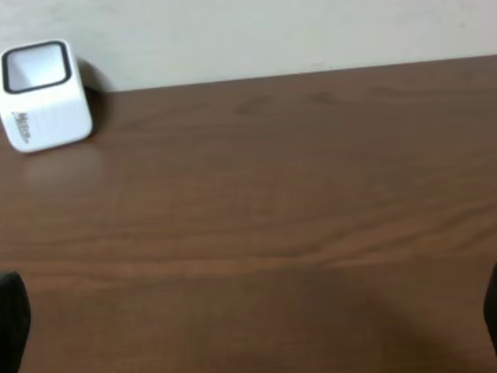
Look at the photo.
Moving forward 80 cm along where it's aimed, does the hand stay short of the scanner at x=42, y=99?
No

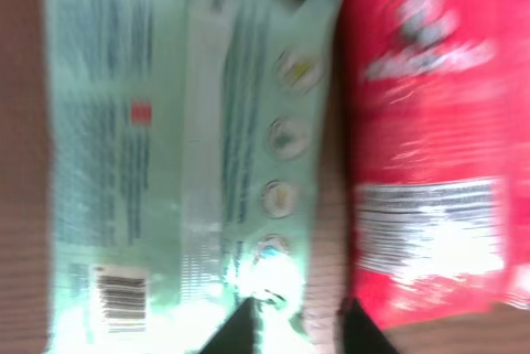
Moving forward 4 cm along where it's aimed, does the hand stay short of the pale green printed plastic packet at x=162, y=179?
No

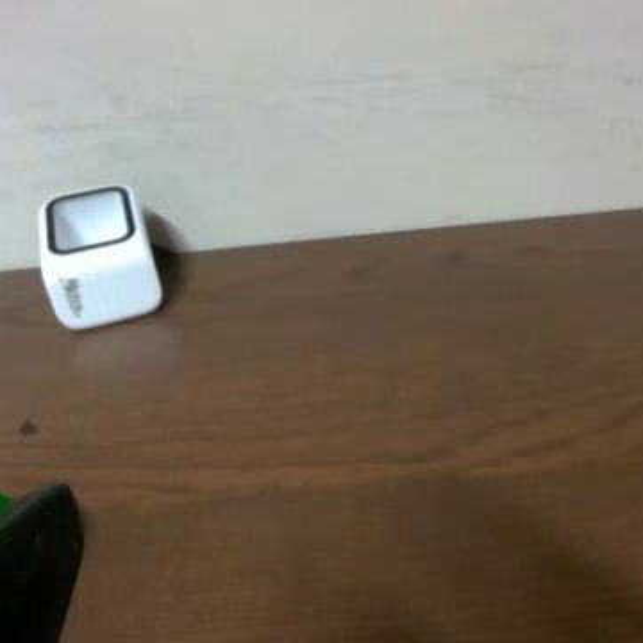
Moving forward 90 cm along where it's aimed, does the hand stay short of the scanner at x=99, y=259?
No

